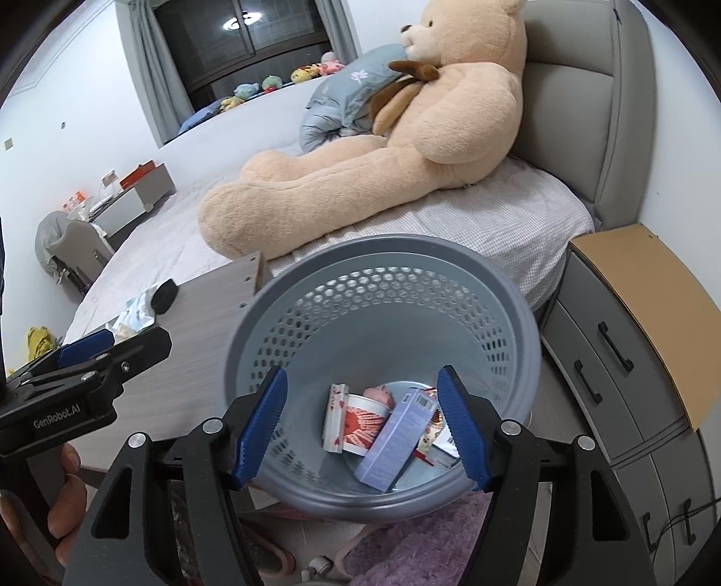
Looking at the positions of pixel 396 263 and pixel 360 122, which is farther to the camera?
pixel 360 122

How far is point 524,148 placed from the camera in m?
0.633

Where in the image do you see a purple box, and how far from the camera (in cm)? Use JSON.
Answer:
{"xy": [390, 444], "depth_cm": 32.8}

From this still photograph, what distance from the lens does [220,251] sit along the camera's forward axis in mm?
481

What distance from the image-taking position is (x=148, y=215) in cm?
129.9

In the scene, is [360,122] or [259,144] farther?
[259,144]

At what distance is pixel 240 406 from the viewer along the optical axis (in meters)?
0.087

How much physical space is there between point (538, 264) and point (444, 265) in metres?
0.376

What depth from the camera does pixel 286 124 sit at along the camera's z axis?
4.624 ft

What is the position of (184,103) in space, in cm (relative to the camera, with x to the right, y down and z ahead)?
(-131.4, -152.1, 130.5)

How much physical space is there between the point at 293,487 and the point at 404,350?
0.900ft

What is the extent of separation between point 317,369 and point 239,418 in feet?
0.928

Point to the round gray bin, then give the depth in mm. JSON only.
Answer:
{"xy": [450, 262], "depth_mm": 259}

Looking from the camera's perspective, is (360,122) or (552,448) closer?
(552,448)

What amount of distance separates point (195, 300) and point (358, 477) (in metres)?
0.329

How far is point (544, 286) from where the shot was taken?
537 millimetres

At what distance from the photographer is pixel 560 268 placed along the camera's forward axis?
512 mm

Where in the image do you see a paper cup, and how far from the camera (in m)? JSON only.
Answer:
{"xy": [367, 421], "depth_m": 0.360}

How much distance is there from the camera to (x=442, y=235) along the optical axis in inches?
19.85

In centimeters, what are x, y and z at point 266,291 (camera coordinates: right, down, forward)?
(-9.9, -1.7, 27.3)
